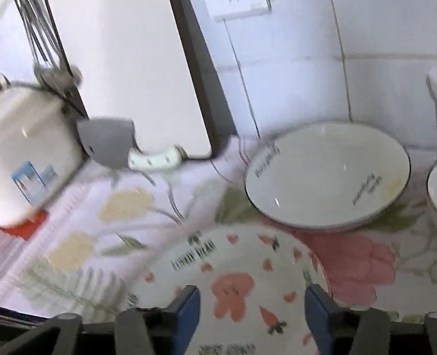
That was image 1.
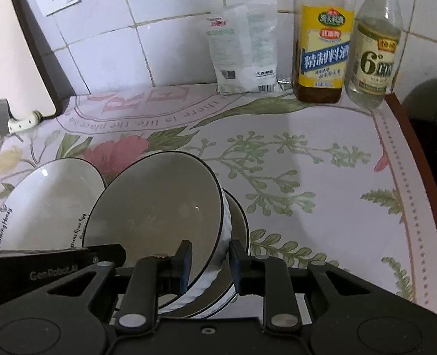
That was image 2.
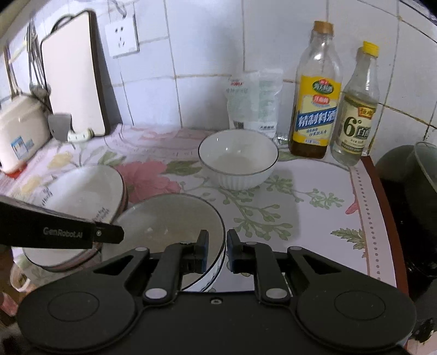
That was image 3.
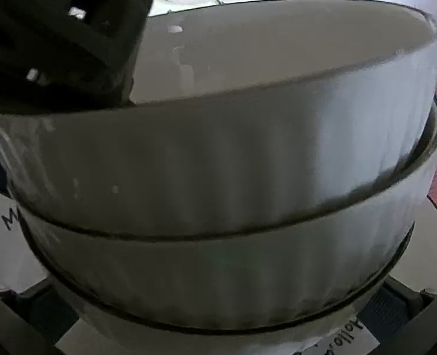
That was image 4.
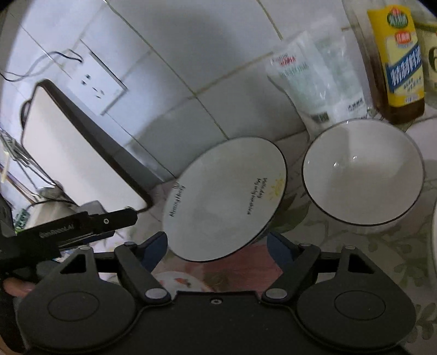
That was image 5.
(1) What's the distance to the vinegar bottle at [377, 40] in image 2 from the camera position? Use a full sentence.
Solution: The distance between the camera and the vinegar bottle at [377, 40] in image 2 comes out to 0.271m.
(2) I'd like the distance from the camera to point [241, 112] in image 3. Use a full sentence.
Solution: The distance between the lens and point [241, 112] in image 3 is 0.366m.
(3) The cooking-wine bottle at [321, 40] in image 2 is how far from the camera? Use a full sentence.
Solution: The cooking-wine bottle at [321, 40] in image 2 lies at roughly 0.292m from the camera.
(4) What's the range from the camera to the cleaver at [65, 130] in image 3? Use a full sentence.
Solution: The cleaver at [65, 130] in image 3 has a depth from the camera of 0.497m.
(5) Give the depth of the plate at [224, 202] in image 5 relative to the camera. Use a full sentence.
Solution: The distance between the lens and the plate at [224, 202] in image 5 is 0.304m.
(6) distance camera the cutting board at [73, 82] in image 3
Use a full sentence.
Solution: Measured from the camera, the cutting board at [73, 82] in image 3 is 0.401m away.
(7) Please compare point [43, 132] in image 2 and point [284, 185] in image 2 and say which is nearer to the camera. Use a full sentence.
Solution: Weighing point [43, 132] in image 2 against point [284, 185] in image 2 for camera distance, the nearer is point [284, 185] in image 2.
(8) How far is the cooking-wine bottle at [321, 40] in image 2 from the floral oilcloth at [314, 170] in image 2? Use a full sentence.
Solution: The distance from the cooking-wine bottle at [321, 40] in image 2 to the floral oilcloth at [314, 170] in image 2 is 0.179m.
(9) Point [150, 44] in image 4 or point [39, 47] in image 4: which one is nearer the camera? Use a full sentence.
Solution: Out of point [150, 44] in image 4 and point [39, 47] in image 4, closest to the camera is point [39, 47] in image 4.
